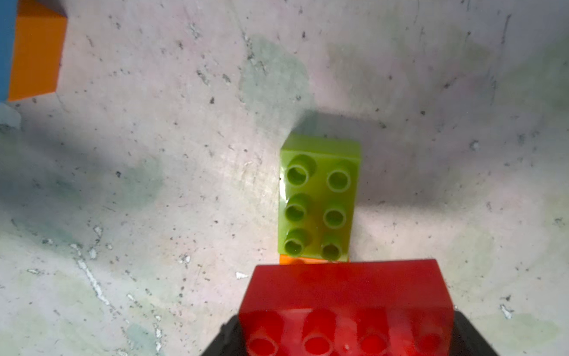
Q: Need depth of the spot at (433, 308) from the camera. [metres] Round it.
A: ~0.08 m
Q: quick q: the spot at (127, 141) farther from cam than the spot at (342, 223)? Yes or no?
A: Yes
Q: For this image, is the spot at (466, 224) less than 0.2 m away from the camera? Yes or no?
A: Yes
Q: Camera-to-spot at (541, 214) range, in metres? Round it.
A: ~0.12 m
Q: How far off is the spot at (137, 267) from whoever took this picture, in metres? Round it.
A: ~0.19 m
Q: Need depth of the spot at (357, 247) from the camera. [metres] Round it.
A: ~0.15 m
